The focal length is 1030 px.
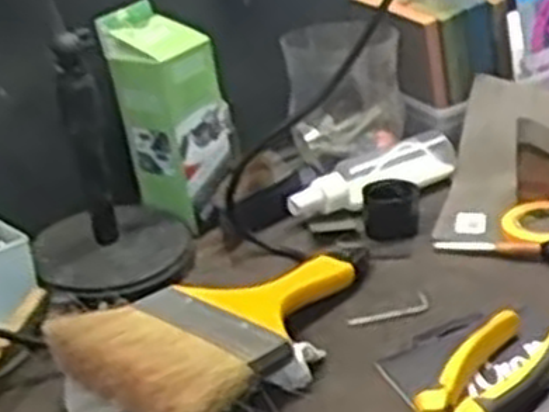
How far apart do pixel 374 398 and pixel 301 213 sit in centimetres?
22.3

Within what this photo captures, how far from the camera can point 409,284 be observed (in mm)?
680

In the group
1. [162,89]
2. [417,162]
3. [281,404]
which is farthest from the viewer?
[417,162]

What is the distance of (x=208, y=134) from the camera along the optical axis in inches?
30.07

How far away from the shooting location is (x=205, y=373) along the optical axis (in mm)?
542

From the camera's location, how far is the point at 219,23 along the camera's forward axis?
32.70 inches

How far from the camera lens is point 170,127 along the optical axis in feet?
2.43

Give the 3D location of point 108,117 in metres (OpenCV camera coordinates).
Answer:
(-0.109, -0.058, 0.714)

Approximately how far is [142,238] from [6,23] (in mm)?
164

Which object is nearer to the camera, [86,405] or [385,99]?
[86,405]

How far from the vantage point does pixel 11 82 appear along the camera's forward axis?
0.71 m

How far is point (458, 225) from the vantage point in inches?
29.42

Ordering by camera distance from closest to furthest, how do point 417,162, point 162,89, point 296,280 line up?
point 296,280 < point 162,89 < point 417,162

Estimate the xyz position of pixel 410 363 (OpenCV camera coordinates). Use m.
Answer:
(0.079, 0.092, 0.595)

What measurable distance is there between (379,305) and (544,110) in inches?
10.50

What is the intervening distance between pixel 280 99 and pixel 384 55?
141 mm

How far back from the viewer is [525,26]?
89.4 centimetres

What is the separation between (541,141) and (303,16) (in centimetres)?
23.9

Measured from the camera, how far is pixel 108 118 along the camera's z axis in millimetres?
715

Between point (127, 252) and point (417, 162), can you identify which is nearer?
point (127, 252)

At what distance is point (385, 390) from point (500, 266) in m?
0.16

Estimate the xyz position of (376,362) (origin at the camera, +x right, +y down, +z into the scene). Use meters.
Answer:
(0.060, 0.092, 0.600)

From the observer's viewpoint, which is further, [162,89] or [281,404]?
[162,89]
